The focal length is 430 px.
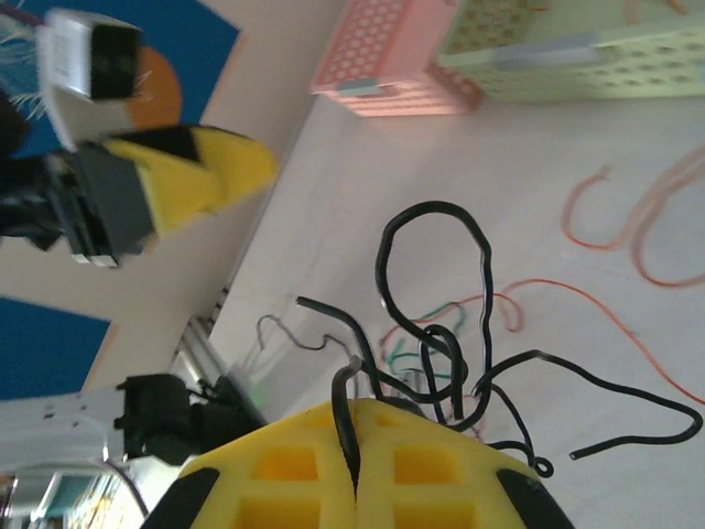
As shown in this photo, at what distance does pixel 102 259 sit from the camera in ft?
0.788

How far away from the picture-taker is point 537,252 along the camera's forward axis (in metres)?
0.330

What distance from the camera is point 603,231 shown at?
0.298 metres

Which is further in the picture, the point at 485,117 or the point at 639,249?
the point at 485,117

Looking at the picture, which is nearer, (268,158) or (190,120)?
(268,158)

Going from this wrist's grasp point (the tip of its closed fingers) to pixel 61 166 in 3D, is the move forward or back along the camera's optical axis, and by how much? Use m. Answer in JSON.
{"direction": "forward", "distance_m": 0.139}

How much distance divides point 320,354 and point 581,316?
0.280 metres

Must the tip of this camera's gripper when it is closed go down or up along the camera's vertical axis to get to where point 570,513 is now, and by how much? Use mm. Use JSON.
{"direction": "down", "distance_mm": 116}

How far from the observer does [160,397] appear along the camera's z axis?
472 mm

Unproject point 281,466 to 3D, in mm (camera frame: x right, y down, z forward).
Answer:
(-12, 34, 72)

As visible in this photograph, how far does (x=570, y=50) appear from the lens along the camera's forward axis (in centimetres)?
26.6

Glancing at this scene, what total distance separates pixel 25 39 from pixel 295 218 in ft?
1.413

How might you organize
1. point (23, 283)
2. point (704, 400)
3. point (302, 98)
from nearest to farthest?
point (704, 400), point (23, 283), point (302, 98)

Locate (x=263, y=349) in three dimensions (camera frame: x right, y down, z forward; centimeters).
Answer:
(-11.6, 11.4, 57.9)

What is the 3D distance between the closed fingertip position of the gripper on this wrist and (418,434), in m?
0.023

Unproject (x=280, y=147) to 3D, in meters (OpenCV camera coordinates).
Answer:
(-0.131, -0.219, 0.809)

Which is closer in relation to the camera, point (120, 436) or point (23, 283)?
point (120, 436)

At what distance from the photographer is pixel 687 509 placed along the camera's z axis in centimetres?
22.1

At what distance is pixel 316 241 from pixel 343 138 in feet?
0.508

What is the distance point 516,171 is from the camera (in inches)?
14.53

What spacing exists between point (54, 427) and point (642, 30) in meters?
0.562

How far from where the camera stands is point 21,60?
57.9 cm

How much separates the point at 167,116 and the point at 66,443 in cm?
49.6

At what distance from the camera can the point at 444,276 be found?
391mm

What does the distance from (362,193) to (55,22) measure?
0.348 m

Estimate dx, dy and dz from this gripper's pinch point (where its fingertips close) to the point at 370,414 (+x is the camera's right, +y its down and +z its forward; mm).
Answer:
(3, -5, -12)

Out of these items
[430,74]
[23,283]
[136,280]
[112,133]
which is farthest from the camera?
[136,280]
